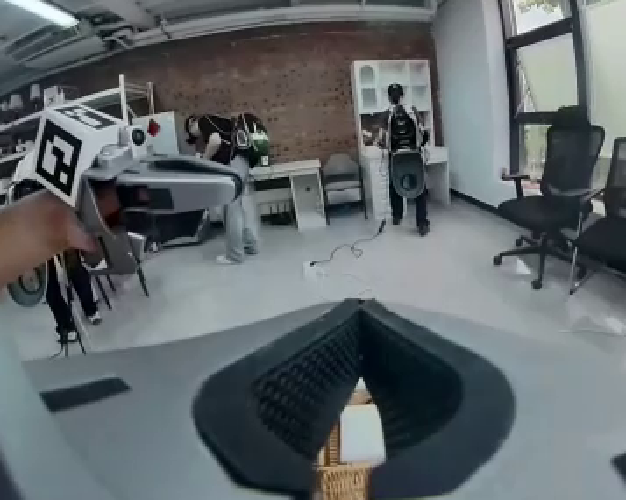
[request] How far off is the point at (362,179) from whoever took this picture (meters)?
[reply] about 3.15m
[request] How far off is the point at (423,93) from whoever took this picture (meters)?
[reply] about 2.64m
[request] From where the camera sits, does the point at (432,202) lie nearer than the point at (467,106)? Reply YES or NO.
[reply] NO
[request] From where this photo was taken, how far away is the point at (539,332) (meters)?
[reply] about 1.15m
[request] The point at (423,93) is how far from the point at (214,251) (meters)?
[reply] about 3.06m
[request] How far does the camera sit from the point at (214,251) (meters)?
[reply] about 2.88m
